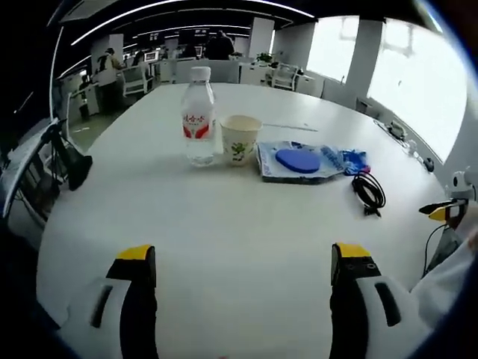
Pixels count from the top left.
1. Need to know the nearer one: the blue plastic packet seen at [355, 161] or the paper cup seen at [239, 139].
paper cup
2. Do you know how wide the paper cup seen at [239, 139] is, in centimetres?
5.9
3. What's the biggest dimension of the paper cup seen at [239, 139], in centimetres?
9.6
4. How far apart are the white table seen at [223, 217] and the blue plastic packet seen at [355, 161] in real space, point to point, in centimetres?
39.1
